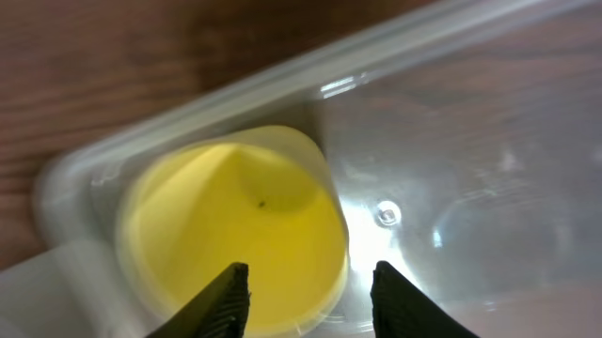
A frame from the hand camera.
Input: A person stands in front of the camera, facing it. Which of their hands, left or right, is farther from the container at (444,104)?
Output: right
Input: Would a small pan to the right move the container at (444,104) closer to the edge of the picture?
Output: no
